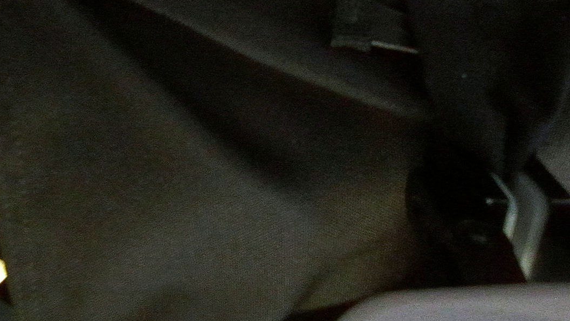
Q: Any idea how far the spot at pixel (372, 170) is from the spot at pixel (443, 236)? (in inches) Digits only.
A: 3.0
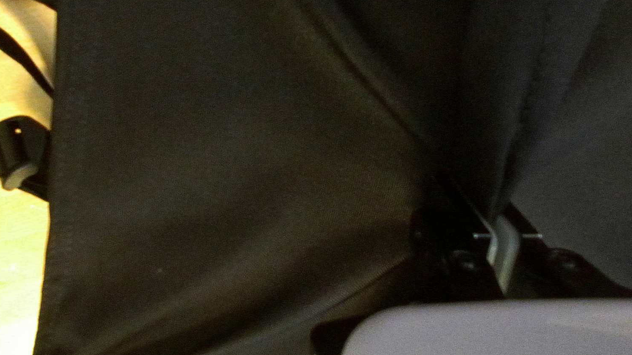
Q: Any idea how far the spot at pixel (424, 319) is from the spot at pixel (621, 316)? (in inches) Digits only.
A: 1.4
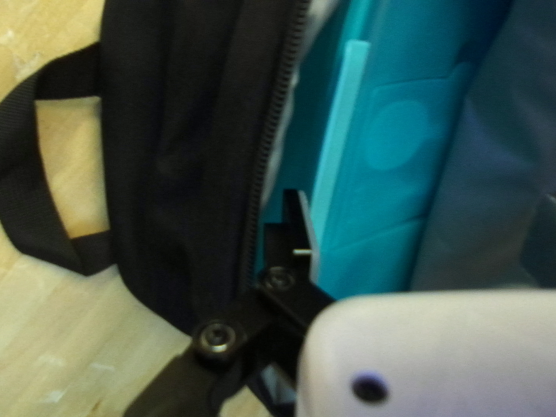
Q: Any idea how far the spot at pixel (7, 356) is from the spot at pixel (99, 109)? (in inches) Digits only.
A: 5.8
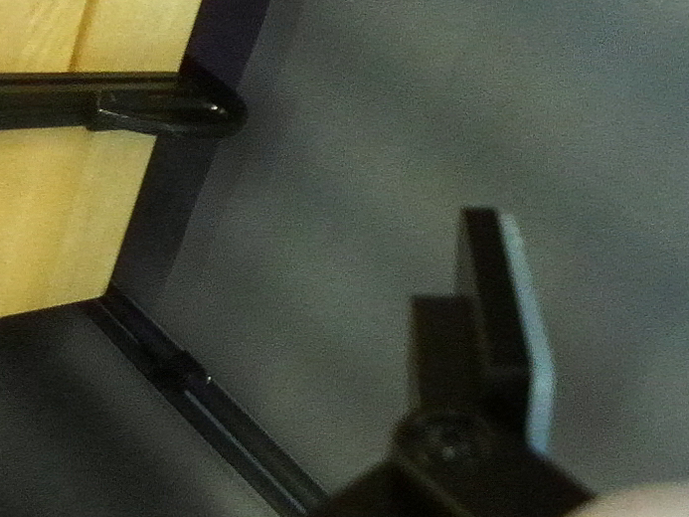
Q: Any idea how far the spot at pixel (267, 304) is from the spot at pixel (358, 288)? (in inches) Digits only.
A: 3.3
